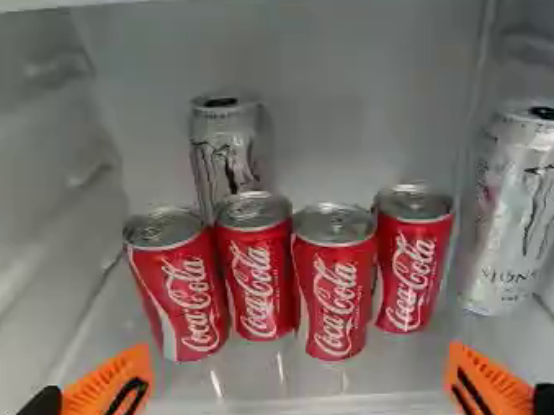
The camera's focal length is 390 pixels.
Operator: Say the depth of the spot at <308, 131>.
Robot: roughly 16.4in
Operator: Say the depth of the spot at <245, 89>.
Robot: roughly 15.8in
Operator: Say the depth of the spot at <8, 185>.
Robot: roughly 10.5in
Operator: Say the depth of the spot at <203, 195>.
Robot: roughly 13.2in
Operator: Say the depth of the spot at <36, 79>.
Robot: roughly 12.4in
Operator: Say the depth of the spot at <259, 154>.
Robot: roughly 12.6in
